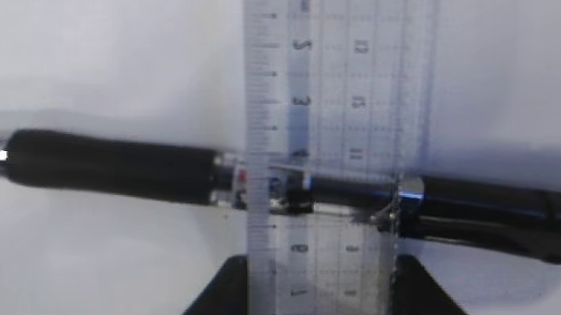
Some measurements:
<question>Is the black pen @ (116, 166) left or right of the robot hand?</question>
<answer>left</answer>
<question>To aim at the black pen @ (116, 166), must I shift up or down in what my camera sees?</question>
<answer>up</answer>
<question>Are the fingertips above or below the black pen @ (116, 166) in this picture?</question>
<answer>below</answer>
